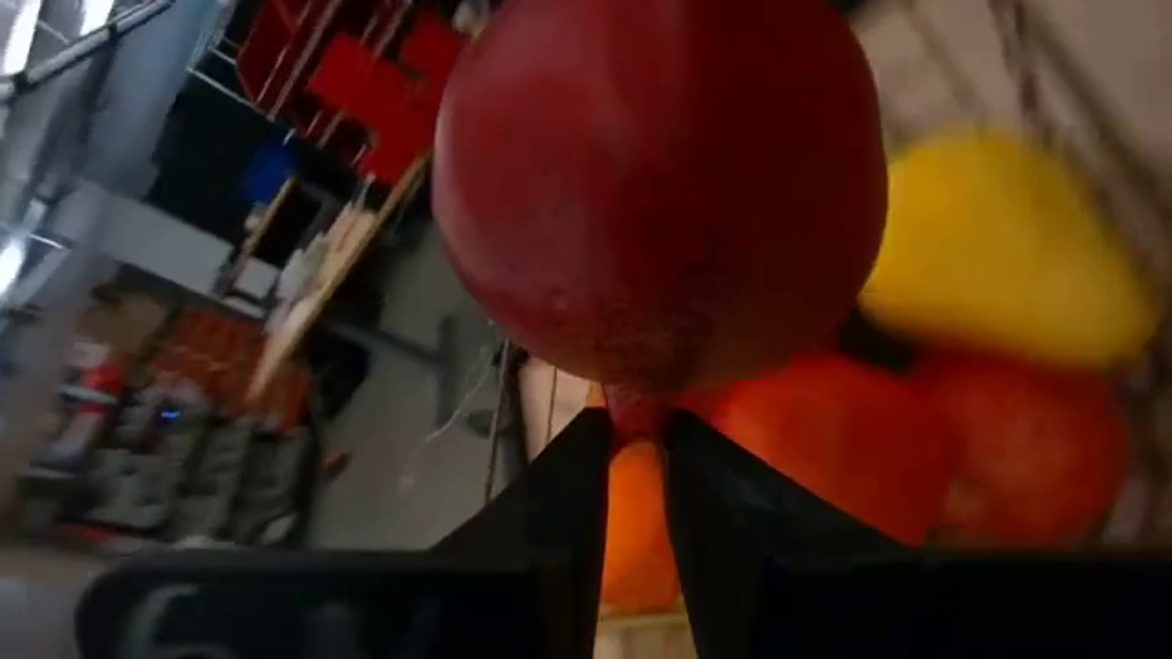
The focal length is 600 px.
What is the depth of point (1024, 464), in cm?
18.5
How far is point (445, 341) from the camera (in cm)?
320.2
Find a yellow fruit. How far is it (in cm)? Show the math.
Pixel: (1002, 275)
Endpoints: (1000, 350), (1041, 149)
Apparent span = sqrt((1041 - 1000)^2 + (350 - 149)^2) = 205 px
True span: about 6.3 cm
Depth = focal length * true span / apparent span = 600 * 6.3 / 205 = 18.4 cm
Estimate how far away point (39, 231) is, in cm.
390.7
